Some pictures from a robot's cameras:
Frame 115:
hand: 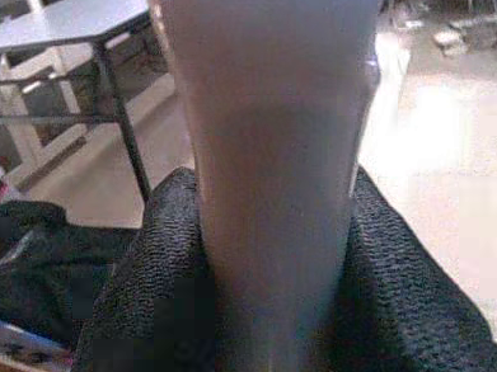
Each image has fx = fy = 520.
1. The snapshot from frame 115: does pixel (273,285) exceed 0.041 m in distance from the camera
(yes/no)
yes
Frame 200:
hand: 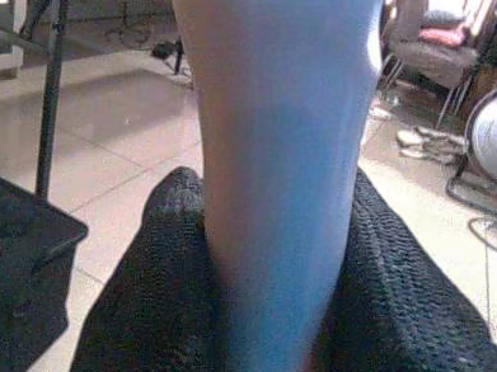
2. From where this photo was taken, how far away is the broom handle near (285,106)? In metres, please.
0.060
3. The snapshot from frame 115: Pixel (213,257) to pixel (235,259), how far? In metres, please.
0.004
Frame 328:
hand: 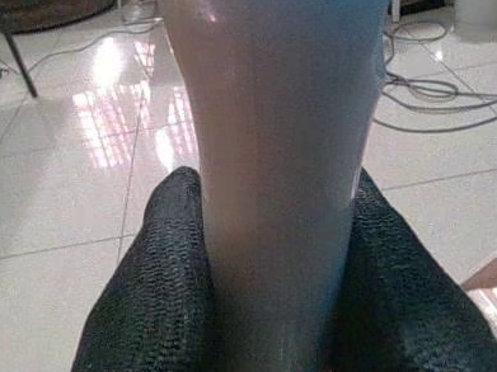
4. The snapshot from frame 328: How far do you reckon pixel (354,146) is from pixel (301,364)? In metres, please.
0.034
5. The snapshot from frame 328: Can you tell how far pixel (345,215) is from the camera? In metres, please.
0.065
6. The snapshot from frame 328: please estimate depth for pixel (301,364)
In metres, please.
0.076
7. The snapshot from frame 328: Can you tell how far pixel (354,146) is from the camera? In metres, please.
0.061
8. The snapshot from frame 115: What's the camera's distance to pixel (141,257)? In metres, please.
0.068
